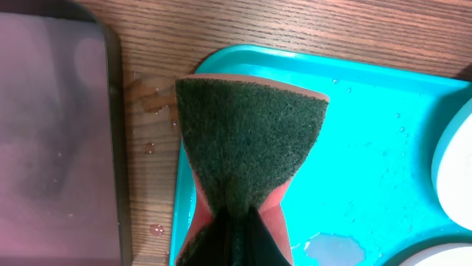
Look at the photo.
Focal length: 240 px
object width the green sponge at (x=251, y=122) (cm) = 4.7
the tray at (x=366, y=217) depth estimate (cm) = 25.7
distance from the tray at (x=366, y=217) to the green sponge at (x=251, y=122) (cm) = 23.8
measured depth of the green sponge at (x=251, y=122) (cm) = 8.5
